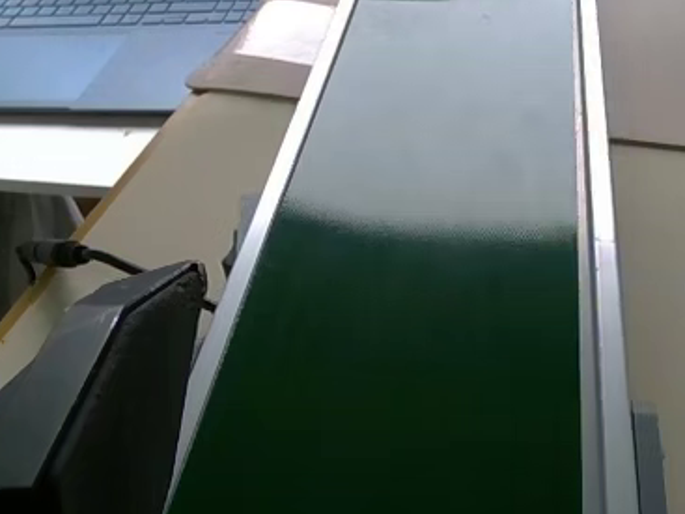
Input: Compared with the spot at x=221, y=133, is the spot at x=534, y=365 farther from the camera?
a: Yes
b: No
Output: b
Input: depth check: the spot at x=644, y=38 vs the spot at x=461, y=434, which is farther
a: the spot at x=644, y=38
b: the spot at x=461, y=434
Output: a
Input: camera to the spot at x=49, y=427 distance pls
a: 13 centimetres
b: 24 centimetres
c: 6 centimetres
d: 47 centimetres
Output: c
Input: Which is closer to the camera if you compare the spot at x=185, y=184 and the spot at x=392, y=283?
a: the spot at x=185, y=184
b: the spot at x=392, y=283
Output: b
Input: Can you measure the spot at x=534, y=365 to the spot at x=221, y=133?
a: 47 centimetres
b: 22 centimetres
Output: b
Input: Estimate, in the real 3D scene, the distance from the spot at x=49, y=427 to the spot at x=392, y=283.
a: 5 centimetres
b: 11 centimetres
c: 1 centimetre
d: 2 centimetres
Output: b
